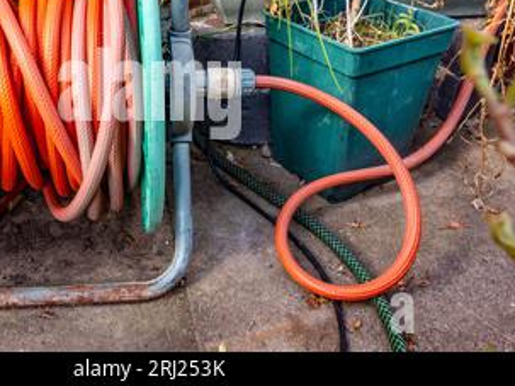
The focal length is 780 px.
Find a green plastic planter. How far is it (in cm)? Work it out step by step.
Location: (354, 84)
Edges: (277, 158), (434, 12)
Apparent size = sqrt((434 - 277)**2 + (158 - 12)**2) = 214 px
Physical size ~ 26.0 cm
Distance = focal length * physical size / apparent size = 780 * 26.0 / 214 = 94.8 cm
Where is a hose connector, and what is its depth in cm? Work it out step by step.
Location: (225, 82)
Edges: (196, 82), (254, 82)
Apparent size = 254 - 196 = 58 px
Physical size ~ 6.0 cm
Distance = focal length * physical size / apparent size = 780 * 6.0 / 58 = 80.7 cm
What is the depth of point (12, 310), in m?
0.820
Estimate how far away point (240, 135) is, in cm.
110.1
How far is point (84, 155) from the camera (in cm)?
76.2
